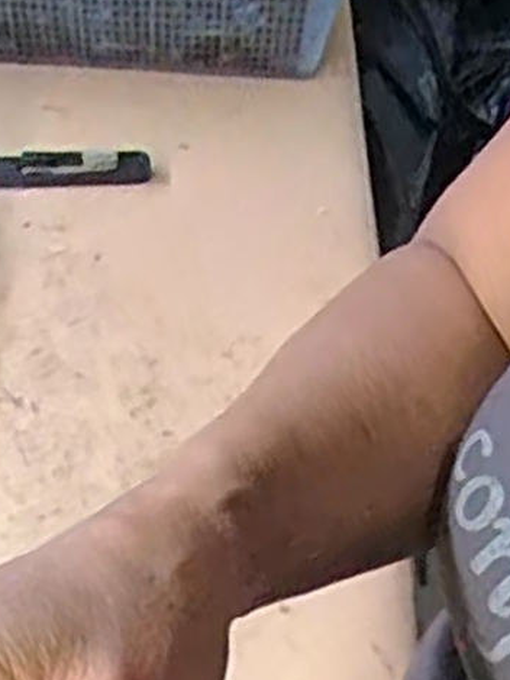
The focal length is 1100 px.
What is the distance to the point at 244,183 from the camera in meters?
0.578

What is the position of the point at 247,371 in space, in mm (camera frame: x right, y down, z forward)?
(-4, 14, 485)

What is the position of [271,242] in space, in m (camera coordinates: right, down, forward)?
(0.008, -0.046, 0.546)

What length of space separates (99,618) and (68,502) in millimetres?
251

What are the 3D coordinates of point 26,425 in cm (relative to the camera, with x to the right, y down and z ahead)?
(-9.5, 3.6, 45.3)

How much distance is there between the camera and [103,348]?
48.5cm

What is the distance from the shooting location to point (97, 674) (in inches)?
6.78

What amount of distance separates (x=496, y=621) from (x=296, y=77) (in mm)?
451

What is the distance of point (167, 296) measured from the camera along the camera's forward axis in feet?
1.683

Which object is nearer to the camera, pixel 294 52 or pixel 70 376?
pixel 70 376

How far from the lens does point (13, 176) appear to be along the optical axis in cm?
57.0

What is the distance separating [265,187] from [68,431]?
0.188 metres

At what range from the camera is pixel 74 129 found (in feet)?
1.994

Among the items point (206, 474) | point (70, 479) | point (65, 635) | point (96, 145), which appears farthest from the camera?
point (96, 145)

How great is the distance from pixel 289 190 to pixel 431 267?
0.830ft

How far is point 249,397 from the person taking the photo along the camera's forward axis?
0.883 ft

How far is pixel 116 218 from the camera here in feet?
1.812

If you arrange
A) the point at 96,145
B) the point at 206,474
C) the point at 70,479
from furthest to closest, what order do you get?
1. the point at 96,145
2. the point at 70,479
3. the point at 206,474

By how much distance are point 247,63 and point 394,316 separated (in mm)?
367

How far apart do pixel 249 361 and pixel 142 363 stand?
4.7 cm

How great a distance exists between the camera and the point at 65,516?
16.70 inches

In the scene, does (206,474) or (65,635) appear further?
(206,474)
